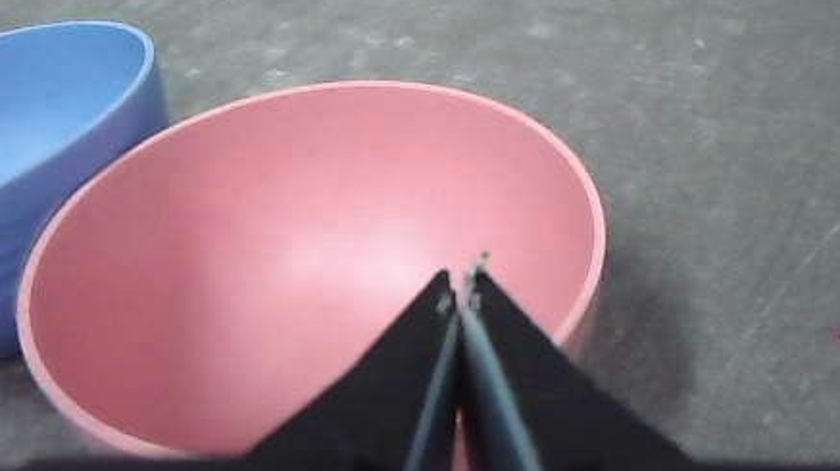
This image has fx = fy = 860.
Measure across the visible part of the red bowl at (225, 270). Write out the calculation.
Actual span ≈ 14.5 cm
Edge pixels: (21, 345), (582, 169)
Span in the image = √((582 − 21)² + (345 − 169)²) = 588 px
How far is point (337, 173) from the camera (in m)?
0.297
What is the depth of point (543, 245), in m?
0.256
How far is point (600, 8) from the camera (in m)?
0.492
